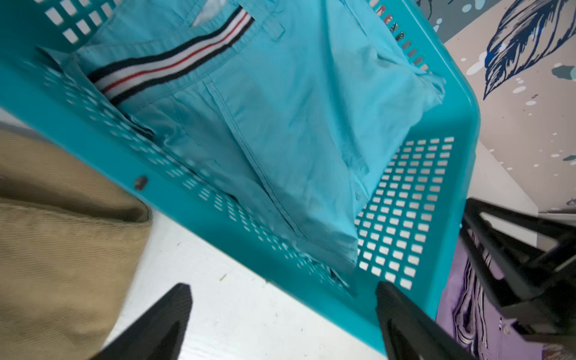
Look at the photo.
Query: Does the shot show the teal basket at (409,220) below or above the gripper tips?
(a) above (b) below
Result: (a)
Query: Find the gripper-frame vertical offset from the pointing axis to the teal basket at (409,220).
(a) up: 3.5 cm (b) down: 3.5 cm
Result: (b)
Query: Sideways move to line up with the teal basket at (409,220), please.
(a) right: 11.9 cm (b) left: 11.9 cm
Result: (a)
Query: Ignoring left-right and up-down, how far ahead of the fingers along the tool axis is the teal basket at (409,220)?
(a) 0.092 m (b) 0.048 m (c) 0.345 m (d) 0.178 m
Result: (a)
